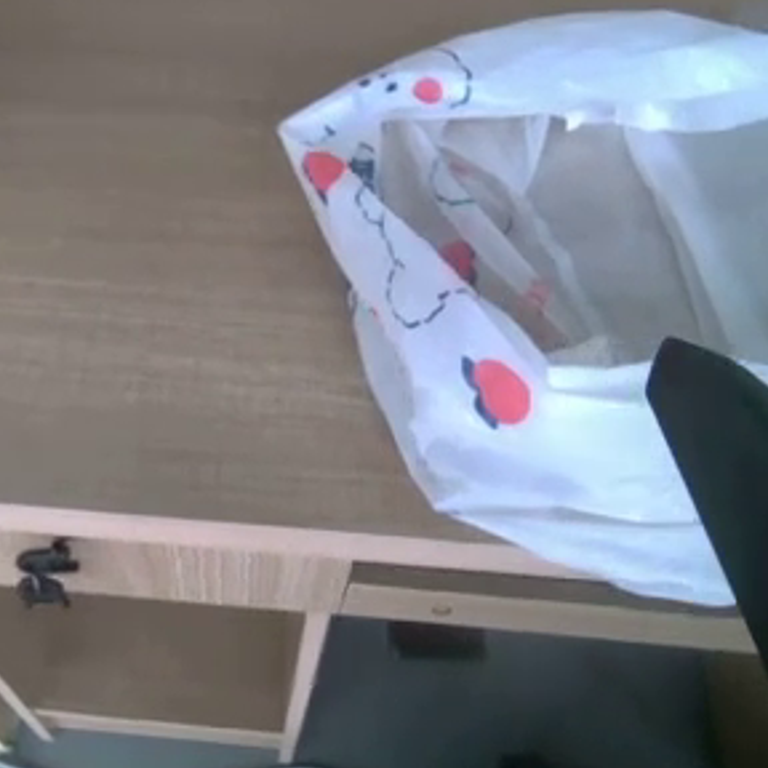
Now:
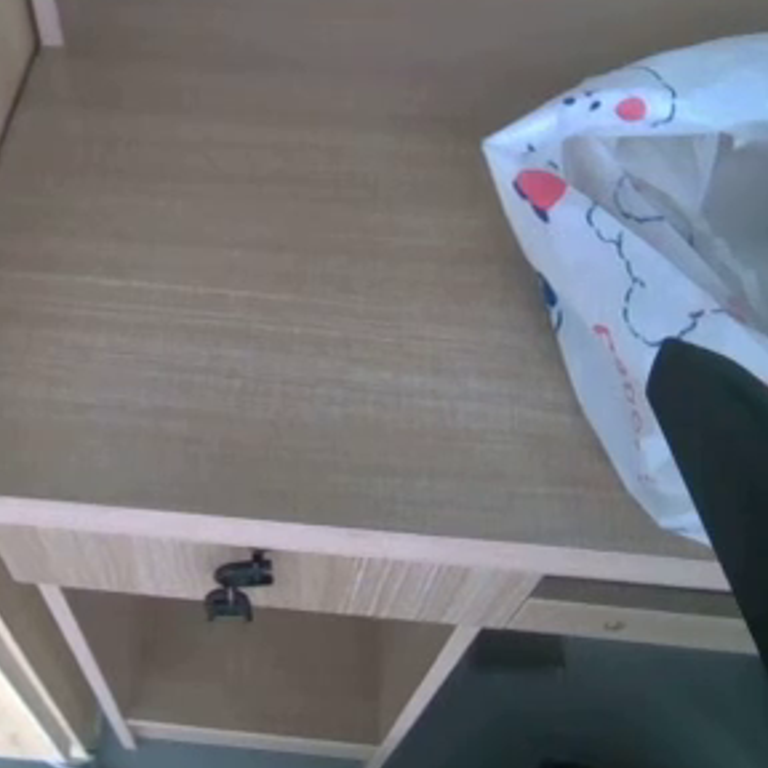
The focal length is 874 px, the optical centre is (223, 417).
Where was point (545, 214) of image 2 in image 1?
[324, 196]
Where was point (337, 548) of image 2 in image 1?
[122, 533]
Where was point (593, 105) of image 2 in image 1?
[389, 87]
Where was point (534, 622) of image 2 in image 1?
[368, 608]
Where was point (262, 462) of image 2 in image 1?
[50, 448]
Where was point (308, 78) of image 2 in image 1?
[150, 66]
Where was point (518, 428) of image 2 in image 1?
[311, 411]
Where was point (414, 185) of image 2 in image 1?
[242, 171]
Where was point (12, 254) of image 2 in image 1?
out of view
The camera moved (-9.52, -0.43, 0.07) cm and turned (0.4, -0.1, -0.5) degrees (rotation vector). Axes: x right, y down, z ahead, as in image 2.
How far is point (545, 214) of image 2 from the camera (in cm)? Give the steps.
Same point in image 1: (324, 196)
Lens distortion: small
Corrected for the turn = (324, 196) rotated by (-0.4, 0.1, 0.5) degrees = (327, 203)
Disparity in x = 327 - 545 = -218 px
Pixels from centre = 327 - 223 = 104 px
Depth = (focal length × move right - pixels from centre × move ahead) / disparity = (874 × (-9.52) - 104 × 0.07) / (-218) = (-8320.48 - 7.28) / (-218) = -8327.76 / (-218) = 38.2 cm
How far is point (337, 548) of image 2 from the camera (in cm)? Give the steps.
Same point in image 1: (122, 533)
Lens distortion: small
Corrected for the turn = (122, 533) rotated by (-0.4, 0.1, 0.5) degrees = (122, 538)
Disparity in x = 122 - 337 = -215 px
Pixels from centre = 122 - 223 = -101 px
Depth = (focal length × move right - pixels from centre × move ahead) / disparity = (874 × (-9.52) - (-101) × 0.07) / (-215) = (-8320.48 - (-7.07)) / (-215) = -8313.41 / (-215) = 38.7 cm
